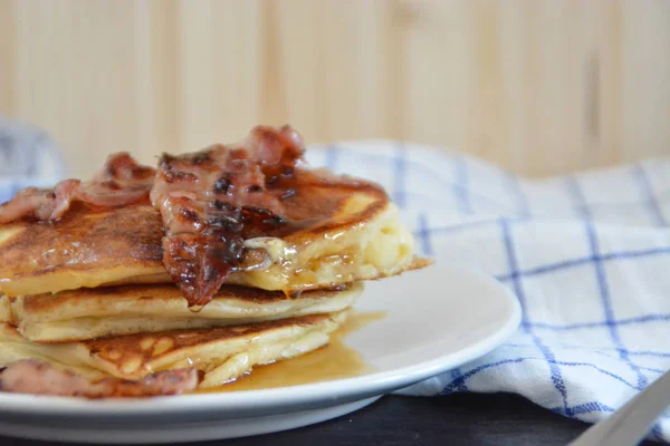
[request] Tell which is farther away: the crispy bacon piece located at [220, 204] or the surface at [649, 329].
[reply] Farther: the surface at [649, 329]
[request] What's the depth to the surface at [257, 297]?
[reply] Estimated at 32.3 cm.
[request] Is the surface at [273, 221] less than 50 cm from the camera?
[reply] Yes
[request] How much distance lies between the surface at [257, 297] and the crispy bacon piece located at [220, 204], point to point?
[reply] Best guess: 2.8 cm.
